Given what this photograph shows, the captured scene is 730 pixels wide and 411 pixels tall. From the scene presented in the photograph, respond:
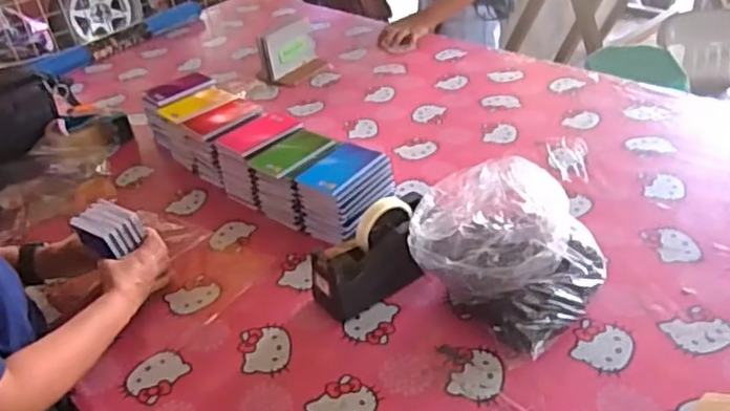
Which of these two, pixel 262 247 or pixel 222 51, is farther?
pixel 222 51

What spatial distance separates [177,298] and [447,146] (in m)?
0.62

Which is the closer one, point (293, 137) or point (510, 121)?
point (293, 137)

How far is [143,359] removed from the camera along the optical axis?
94.6 centimetres

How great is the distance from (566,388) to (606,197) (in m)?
0.44

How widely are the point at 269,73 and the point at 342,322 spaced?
963 millimetres

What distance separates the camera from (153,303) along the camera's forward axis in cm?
103.7

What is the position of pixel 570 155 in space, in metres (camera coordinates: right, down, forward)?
(0.393, -0.096, 1.279)

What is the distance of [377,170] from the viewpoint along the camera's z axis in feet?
3.61

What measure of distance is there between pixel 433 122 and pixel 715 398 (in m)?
1.01

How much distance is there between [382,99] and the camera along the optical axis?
1598 mm

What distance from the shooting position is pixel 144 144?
1.54m

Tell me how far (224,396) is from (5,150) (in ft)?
3.16

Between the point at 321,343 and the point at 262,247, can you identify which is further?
the point at 262,247

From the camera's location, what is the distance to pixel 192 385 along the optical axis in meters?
0.89

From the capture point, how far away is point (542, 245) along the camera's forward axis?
0.83 meters

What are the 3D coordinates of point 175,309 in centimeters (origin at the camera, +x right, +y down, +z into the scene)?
(-29.1, 16.0, 102.5)

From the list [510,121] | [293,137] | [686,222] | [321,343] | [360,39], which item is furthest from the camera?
[360,39]

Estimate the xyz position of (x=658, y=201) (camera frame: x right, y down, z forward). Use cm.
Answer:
(49.9, -0.6, 113.4)

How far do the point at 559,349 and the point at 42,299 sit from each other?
0.82 m

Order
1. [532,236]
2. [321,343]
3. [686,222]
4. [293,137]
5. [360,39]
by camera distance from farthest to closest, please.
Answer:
1. [360,39]
2. [293,137]
3. [686,222]
4. [321,343]
5. [532,236]

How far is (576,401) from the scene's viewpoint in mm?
798

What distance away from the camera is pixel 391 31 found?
1.94m
